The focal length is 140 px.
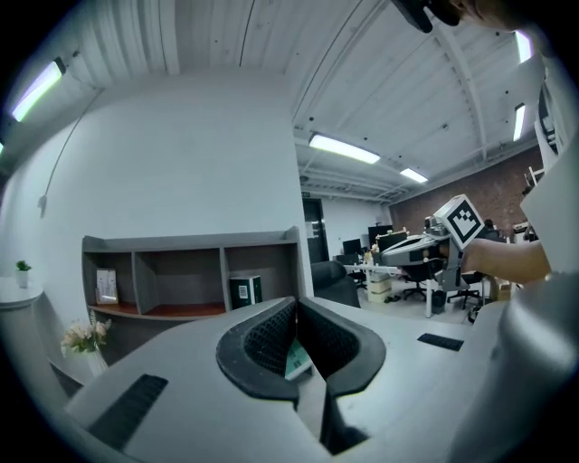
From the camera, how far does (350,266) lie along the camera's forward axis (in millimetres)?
3043

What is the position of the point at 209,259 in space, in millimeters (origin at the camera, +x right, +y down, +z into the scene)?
(-324, 114, 486)

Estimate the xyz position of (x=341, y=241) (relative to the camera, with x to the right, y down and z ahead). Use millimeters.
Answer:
(1467, 317, 3880)

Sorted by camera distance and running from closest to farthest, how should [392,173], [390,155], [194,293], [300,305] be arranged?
[300,305] → [194,293] → [390,155] → [392,173]

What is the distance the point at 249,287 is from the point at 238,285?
1.66 inches

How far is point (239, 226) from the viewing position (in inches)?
21.58

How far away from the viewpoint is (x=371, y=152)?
1674mm

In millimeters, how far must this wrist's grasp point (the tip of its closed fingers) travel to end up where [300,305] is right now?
13

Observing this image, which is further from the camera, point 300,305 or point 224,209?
point 224,209

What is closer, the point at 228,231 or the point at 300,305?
the point at 300,305

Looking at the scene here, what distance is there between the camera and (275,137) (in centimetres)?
69.2

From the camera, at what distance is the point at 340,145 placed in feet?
4.948

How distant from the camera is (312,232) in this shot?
12.175ft

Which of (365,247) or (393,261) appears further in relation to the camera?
(365,247)

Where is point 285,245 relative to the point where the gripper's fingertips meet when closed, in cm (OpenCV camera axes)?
(-3.3, 0.4, 42.7)

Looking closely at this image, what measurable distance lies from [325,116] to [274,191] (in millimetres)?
1679

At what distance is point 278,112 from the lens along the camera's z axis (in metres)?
0.740

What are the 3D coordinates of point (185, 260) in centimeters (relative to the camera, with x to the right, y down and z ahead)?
(-41.8, 11.7, 45.0)

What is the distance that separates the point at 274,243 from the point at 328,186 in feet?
11.867

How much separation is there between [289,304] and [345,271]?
3.537ft

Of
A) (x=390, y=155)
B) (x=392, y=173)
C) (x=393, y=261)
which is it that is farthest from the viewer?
(x=392, y=173)

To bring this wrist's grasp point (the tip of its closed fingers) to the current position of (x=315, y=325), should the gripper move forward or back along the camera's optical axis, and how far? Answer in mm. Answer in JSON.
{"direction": "back", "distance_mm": 27}

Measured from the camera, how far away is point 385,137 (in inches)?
71.58

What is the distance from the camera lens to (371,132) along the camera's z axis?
1.730 metres

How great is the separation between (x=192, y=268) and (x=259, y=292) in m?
0.281

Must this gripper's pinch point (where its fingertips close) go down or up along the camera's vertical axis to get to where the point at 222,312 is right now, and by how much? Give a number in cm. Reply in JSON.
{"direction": "down", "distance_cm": 21.2}

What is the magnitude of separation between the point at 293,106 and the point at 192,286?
77.99 inches
